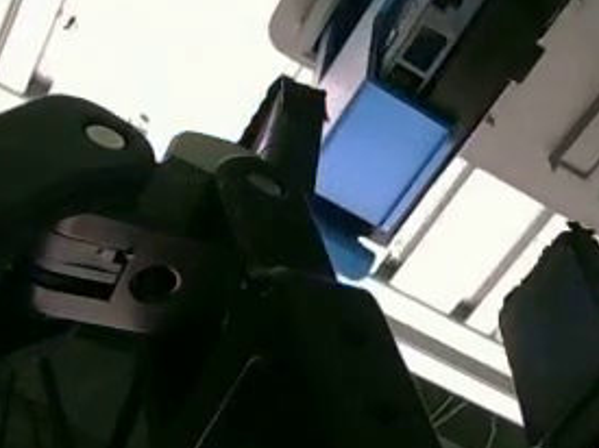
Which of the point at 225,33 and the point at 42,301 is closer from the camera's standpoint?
the point at 42,301

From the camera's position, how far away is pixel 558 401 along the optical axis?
127 millimetres

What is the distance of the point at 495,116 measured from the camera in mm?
324

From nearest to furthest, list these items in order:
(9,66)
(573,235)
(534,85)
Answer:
(573,235) → (534,85) → (9,66)

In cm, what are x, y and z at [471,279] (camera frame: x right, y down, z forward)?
(7.5, 2.4, 37.3)

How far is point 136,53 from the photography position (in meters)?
0.337

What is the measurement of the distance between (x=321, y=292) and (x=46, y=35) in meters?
0.275

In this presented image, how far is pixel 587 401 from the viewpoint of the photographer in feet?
0.398

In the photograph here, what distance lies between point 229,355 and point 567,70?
0.822ft

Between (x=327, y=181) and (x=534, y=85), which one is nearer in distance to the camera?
(x=327, y=181)

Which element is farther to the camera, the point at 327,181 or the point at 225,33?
the point at 225,33

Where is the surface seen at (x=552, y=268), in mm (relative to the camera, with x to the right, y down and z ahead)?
(44, 8, 146)

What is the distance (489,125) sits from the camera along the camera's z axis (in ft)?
1.068

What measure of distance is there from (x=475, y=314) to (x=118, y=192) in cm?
30.1

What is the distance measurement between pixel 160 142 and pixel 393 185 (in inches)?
7.76

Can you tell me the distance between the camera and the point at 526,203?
1.152ft

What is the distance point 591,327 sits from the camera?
0.128 metres

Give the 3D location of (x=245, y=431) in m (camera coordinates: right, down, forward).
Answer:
(-0.005, 0.021, 0.089)

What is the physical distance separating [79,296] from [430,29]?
90 millimetres

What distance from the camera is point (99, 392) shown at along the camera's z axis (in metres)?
1.400

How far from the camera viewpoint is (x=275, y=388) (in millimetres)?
85

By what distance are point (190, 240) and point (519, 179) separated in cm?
25.6

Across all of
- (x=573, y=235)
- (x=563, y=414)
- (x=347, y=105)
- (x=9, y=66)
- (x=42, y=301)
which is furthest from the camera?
(x=9, y=66)
